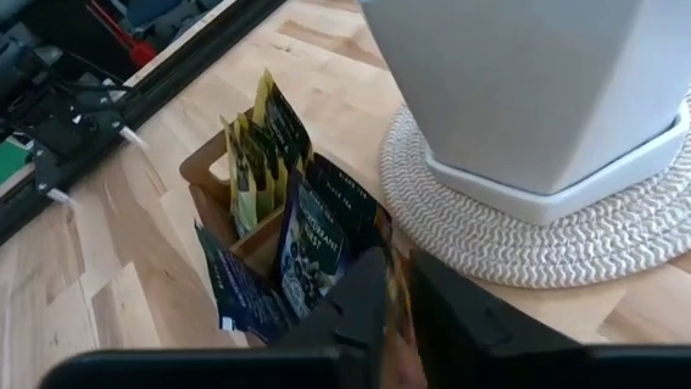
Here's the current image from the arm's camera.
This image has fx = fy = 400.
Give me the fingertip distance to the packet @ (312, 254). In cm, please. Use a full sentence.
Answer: The gap from the gripper tips to the packet @ (312, 254) is around 8.1cm.
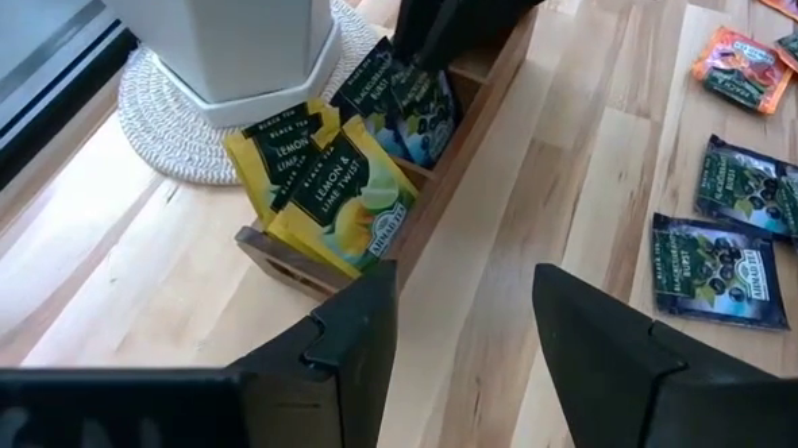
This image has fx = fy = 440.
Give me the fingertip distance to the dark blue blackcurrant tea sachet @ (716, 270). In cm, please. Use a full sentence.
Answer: The gap from the gripper tips to the dark blue blackcurrant tea sachet @ (716, 270) is around 22.5cm.
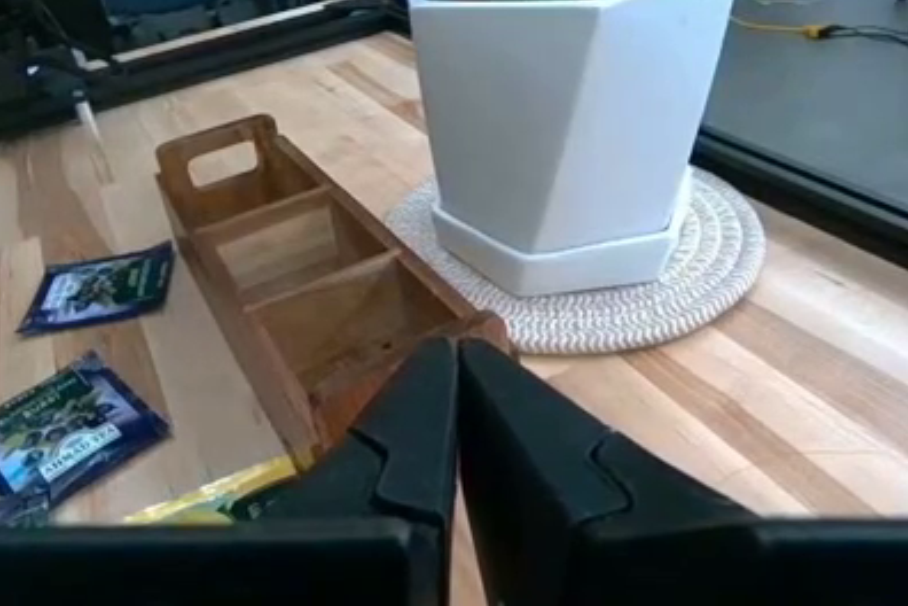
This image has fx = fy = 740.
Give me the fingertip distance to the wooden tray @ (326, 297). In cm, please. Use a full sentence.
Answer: The gap from the gripper tips to the wooden tray @ (326, 297) is around 20.0cm.
